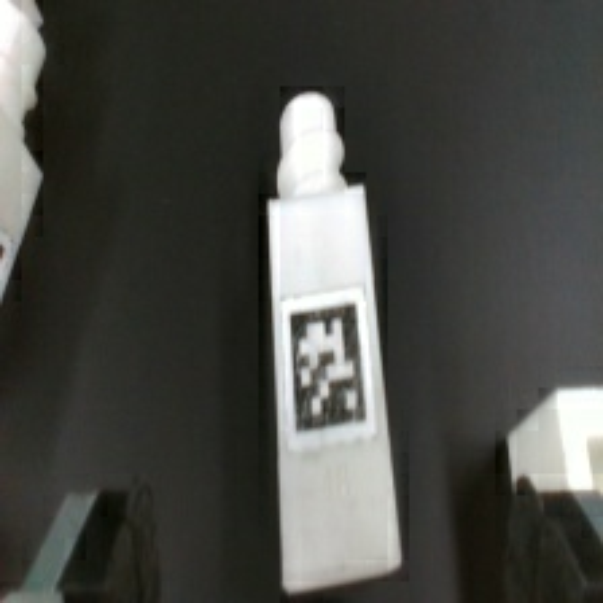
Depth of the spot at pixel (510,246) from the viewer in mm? 159 mm
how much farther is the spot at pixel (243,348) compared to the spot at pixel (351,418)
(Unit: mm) 35 mm
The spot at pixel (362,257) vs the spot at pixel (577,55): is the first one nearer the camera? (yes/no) yes
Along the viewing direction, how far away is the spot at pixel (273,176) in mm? 167 mm
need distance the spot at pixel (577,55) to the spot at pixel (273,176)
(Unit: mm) 132 mm
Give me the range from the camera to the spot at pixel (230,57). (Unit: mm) 180 mm
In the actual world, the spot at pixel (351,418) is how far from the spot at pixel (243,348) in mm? 50 mm
